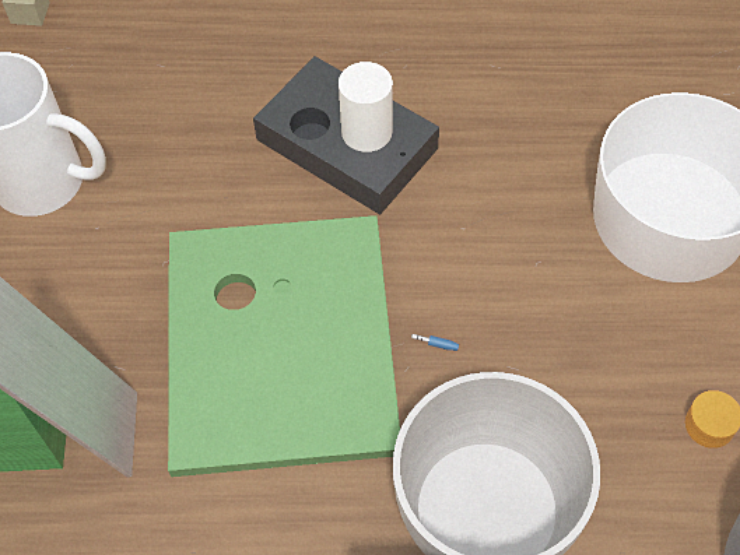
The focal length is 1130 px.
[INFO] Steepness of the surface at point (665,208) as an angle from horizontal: 0°
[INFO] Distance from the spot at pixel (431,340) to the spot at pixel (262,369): 13 centimetres
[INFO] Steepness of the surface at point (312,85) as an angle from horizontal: 0°
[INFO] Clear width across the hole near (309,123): 3 centimetres
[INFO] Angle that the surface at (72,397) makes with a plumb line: 16°
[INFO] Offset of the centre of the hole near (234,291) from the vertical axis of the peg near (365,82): 18 centimetres
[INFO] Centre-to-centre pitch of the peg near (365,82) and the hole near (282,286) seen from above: 15 centimetres
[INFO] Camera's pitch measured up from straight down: 30°
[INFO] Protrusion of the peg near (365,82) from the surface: 6 centimetres
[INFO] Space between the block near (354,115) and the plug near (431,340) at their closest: 12 centimetres
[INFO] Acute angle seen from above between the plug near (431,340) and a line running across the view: 16°
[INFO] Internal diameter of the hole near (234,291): 3 centimetres
